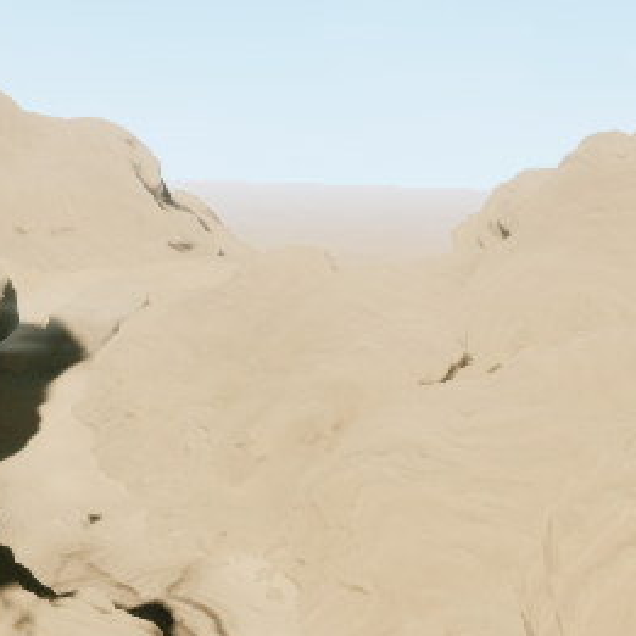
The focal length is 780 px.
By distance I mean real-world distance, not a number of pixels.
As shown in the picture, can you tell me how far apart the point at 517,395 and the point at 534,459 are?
437cm

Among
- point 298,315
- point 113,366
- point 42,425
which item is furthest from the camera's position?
point 42,425

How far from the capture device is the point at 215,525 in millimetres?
46124

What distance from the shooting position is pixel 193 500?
158 ft

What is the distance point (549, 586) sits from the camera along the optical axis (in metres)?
16.3

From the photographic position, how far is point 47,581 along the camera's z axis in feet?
142

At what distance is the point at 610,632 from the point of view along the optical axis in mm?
14010

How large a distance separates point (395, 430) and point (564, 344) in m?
9.29

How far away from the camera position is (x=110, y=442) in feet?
190

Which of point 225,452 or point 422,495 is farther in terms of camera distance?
point 225,452

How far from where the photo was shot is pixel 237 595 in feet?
137

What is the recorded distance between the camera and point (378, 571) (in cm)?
3450

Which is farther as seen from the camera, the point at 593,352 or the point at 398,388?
the point at 398,388

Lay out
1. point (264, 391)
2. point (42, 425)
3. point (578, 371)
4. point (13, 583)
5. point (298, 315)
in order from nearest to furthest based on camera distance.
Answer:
point (13, 583) < point (578, 371) < point (264, 391) < point (298, 315) < point (42, 425)

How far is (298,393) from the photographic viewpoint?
45412 mm

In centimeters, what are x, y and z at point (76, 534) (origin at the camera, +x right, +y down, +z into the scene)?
(-1429, 1307, 4740)

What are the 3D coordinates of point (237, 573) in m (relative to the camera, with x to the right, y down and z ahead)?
(-4.33, 14.25, 43.27)

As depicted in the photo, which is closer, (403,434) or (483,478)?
(483,478)

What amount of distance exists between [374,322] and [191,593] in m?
19.6

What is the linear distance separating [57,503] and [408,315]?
26988 millimetres

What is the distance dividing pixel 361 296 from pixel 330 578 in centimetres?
2055

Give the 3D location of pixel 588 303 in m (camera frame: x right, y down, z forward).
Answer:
(15.28, -0.75, 42.92)

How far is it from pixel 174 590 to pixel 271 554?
5.51 meters
